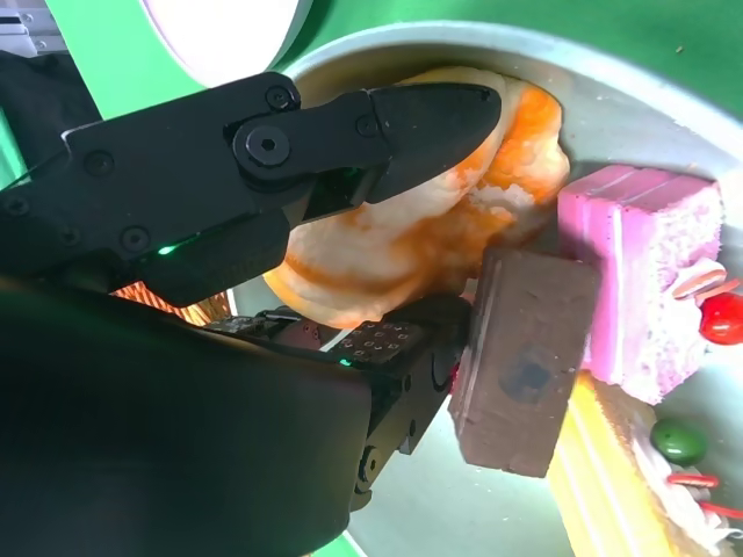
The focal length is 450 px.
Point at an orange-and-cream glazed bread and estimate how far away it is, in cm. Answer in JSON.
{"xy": [406, 232], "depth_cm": 15.9}
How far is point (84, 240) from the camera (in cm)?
8.5
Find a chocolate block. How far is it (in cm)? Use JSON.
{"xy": [528, 361], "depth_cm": 13.3}
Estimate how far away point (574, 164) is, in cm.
14.3
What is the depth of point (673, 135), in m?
0.115
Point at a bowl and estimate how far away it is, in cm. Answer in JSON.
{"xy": [627, 116], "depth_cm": 12.0}
